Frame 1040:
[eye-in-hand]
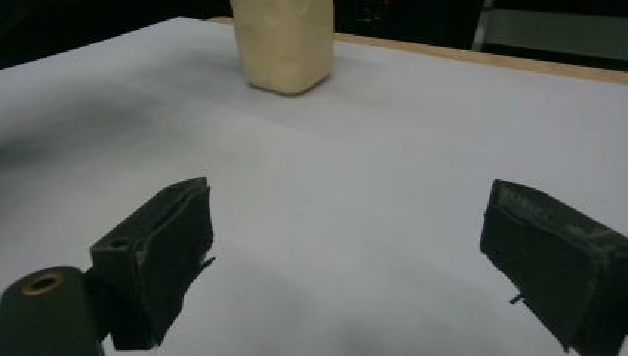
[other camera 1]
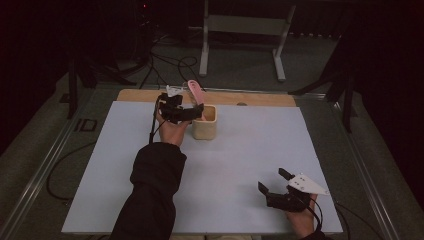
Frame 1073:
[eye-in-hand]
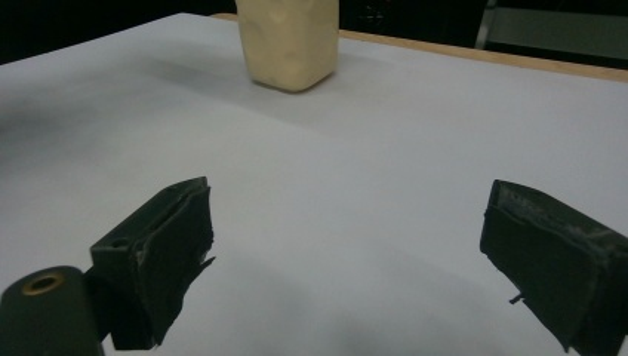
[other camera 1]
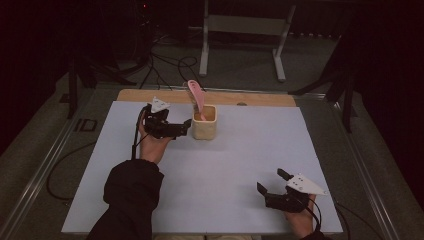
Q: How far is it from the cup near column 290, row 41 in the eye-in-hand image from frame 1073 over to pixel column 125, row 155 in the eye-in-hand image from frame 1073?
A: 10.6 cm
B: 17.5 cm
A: B
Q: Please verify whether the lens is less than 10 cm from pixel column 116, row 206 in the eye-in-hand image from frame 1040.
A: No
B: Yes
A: A
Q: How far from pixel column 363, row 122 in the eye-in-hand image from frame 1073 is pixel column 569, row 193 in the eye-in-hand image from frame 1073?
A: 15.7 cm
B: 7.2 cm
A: A
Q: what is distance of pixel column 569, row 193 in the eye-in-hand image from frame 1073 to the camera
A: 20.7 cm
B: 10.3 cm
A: A
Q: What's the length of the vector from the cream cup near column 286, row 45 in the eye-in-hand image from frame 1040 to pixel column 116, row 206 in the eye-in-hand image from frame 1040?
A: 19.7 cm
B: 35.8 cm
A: A
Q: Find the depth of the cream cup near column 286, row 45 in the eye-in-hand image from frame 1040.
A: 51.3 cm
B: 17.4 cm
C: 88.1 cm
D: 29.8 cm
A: D
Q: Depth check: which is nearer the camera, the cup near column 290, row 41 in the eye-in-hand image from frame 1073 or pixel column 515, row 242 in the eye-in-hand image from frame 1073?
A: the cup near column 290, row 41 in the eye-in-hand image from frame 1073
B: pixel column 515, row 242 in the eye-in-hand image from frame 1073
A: B
